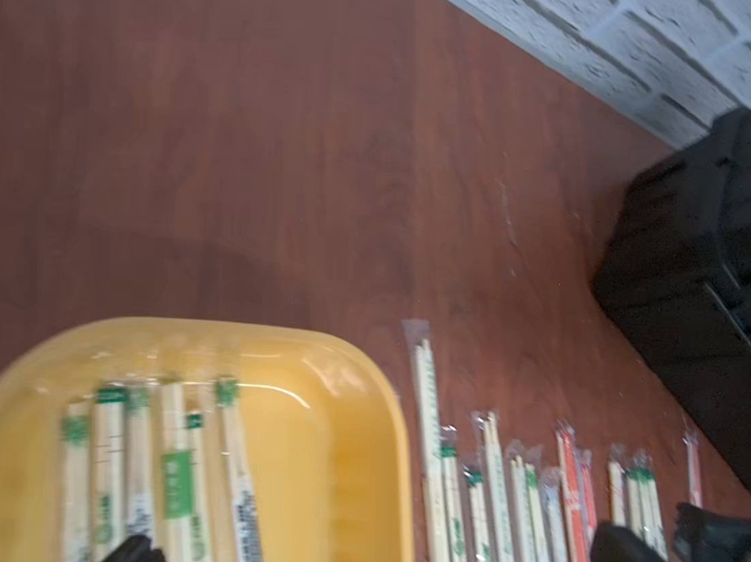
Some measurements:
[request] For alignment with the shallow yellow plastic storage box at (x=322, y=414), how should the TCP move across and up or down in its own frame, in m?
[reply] The in-plane displacement from the gripper axis to the shallow yellow plastic storage box at (x=322, y=414) amounts to 0.035 m to the left and 0.089 m down.
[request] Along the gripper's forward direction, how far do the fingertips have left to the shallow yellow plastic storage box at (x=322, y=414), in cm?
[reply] The shallow yellow plastic storage box at (x=322, y=414) is 13.3 cm ahead.
